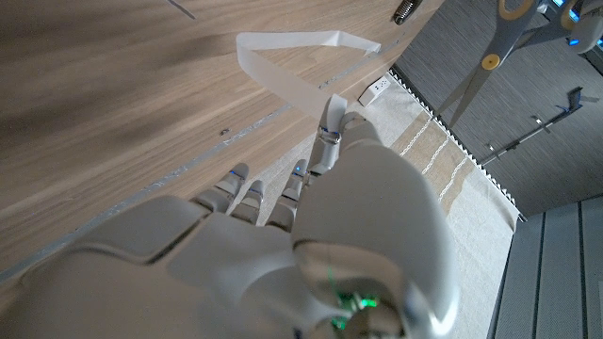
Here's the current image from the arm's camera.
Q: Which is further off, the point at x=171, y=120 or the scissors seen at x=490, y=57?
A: The scissors seen at x=490, y=57
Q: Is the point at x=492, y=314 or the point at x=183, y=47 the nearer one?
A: The point at x=183, y=47
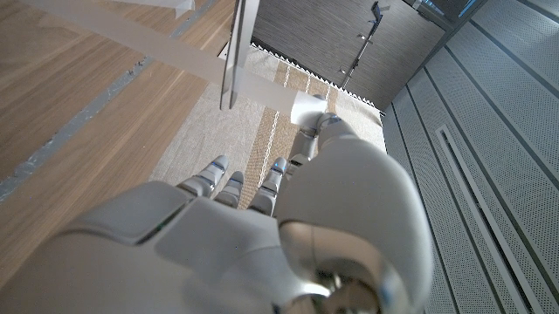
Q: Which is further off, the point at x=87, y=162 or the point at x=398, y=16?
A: The point at x=398, y=16
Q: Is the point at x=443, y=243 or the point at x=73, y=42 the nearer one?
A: The point at x=73, y=42
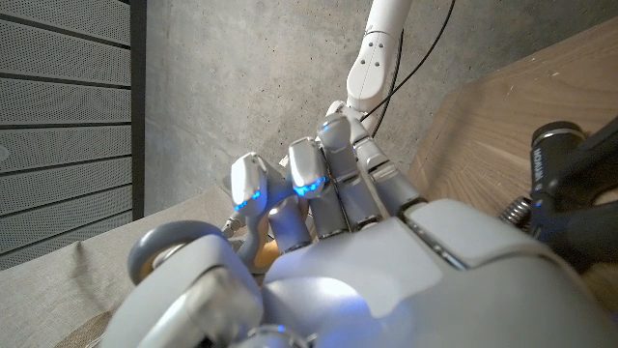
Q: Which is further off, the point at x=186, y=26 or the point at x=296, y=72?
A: The point at x=186, y=26
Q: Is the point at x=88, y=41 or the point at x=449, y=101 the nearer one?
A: The point at x=449, y=101
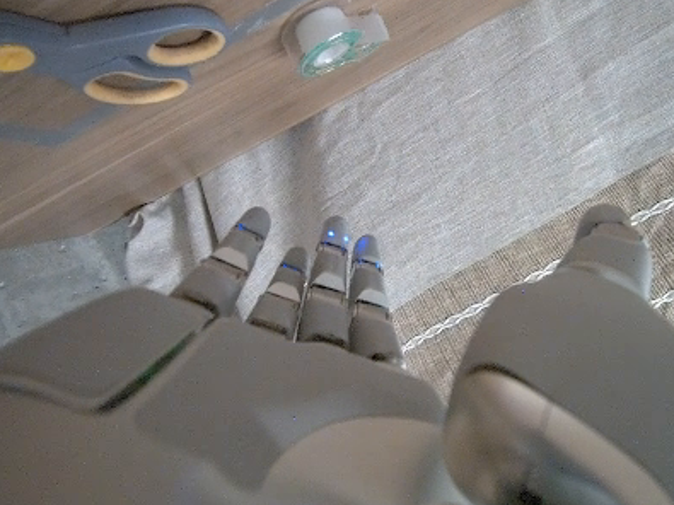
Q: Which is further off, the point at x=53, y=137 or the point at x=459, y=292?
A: The point at x=459, y=292
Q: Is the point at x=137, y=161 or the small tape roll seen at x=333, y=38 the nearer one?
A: The small tape roll seen at x=333, y=38
